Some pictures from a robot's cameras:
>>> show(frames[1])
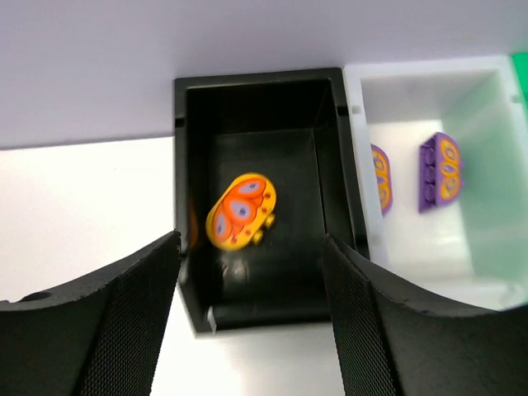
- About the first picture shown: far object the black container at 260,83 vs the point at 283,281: The point at 283,281
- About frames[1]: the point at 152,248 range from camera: 11.9 cm
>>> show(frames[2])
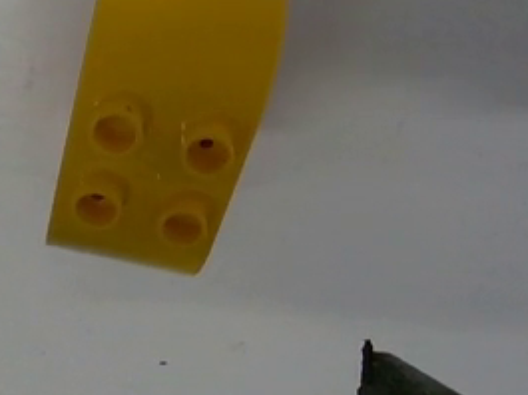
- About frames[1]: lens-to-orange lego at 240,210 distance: 24.9 cm
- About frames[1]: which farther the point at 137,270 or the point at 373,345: The point at 137,270
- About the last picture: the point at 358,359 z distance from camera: 25.3 cm
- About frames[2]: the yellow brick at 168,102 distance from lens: 13.3 cm
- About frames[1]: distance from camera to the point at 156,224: 28.4 cm
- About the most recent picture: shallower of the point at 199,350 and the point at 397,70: The point at 397,70
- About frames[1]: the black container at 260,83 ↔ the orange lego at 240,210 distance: 9.5 cm
